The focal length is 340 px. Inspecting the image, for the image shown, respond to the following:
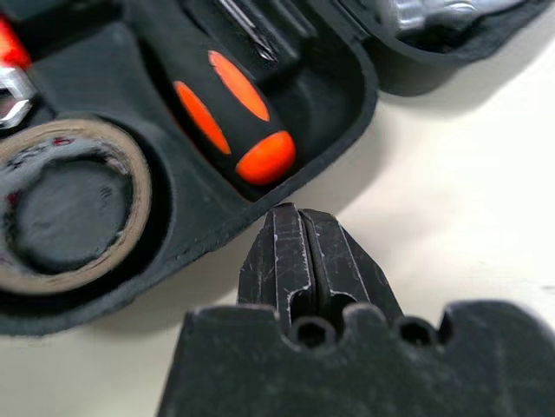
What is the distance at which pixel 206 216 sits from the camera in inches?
4.38

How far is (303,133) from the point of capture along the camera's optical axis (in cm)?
13.7

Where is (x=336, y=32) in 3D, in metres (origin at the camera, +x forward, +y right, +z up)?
(0.130, 0.024, 0.065)

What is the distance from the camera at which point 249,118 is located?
11.7cm

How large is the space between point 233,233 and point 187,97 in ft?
0.172

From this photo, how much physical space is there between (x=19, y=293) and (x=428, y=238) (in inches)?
5.19

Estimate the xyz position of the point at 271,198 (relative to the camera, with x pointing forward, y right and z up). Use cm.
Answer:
(10.5, 0.0, 0.2)

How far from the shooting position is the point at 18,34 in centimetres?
12.7

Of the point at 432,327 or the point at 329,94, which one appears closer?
the point at 432,327

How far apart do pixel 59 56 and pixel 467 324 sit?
151 millimetres

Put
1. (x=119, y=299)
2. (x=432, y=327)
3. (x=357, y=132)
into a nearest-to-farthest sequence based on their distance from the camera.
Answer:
(x=432, y=327), (x=119, y=299), (x=357, y=132)

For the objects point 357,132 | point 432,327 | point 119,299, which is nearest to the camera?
point 432,327

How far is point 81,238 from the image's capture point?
105 millimetres

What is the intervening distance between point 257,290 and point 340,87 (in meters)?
0.097

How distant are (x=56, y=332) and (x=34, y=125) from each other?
0.069 meters

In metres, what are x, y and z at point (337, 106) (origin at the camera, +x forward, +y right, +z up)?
(0.136, 0.026, 0.039)

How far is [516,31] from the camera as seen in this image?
0.434ft

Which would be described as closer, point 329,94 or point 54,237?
point 54,237

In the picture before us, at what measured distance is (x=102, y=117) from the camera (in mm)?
117

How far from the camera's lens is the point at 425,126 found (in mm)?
140

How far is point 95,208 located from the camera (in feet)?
0.357

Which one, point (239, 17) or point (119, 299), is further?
point (239, 17)

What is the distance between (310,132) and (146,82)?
0.064 metres
